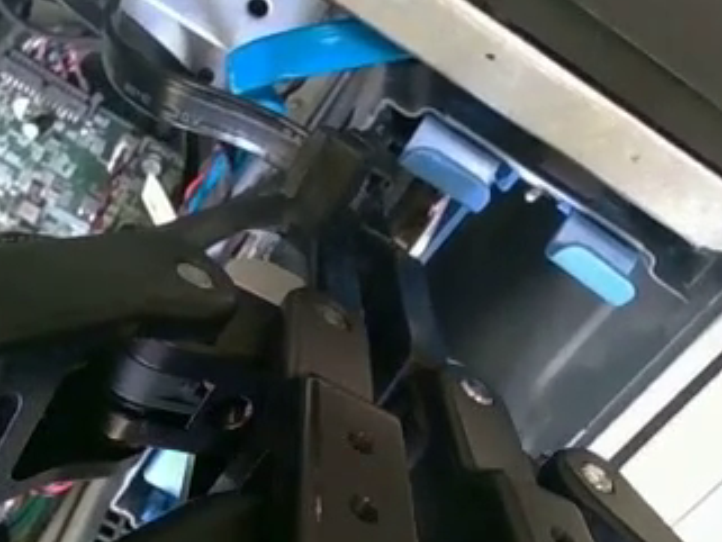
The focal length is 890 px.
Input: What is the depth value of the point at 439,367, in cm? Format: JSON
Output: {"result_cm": 12.8}
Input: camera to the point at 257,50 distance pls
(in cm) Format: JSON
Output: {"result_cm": 14.6}
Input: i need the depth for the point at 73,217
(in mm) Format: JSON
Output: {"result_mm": 313}
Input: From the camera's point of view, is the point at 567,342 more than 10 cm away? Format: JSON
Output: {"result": true}
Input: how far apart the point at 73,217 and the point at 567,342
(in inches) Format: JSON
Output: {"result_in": 7.4}
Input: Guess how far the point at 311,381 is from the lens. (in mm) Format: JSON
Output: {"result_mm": 99}
